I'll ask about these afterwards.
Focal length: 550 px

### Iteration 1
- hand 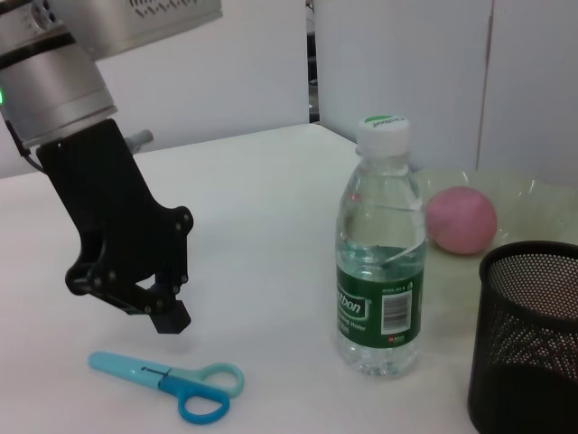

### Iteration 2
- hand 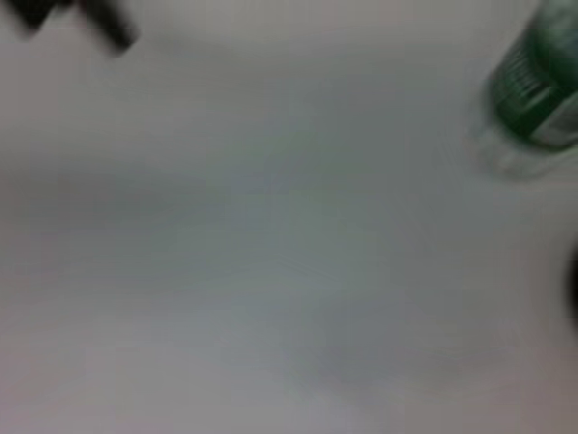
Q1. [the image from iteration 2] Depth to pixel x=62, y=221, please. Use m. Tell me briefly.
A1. About 0.268 meters.

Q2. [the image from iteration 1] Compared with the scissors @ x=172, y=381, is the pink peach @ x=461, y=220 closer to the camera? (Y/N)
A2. N

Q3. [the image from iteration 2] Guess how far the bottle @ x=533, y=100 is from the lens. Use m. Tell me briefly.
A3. Roughly 0.260 meters.

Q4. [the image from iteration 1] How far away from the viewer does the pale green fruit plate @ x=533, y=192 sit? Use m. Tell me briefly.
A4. 0.534 meters or so.

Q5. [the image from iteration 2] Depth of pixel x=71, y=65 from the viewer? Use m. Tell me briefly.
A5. Looks like 0.299 meters.

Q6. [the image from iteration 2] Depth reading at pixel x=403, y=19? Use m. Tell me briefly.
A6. Estimated at 0.331 meters.

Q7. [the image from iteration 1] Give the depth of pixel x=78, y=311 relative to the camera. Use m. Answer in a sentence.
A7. I'd say 0.479 meters.

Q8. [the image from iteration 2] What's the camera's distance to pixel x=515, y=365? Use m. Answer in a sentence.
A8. I'd say 0.266 meters.

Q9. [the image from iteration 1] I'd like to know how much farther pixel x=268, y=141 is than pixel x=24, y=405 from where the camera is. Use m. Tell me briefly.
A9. Approximately 0.495 meters.

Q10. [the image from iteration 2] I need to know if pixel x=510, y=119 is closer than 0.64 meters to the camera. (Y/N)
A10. Y

